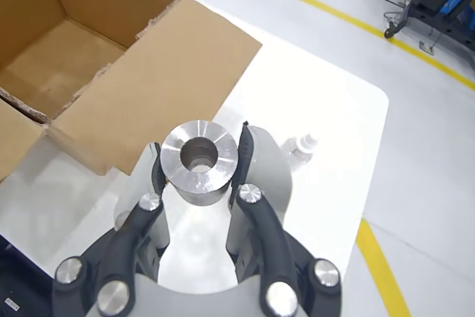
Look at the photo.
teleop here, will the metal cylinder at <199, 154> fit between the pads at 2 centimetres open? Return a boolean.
false
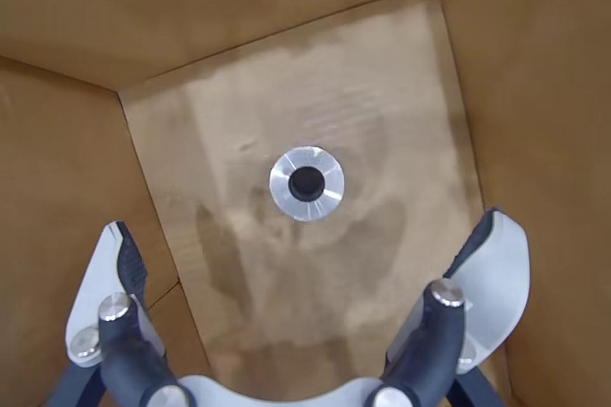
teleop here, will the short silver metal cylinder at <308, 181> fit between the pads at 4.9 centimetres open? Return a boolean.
true
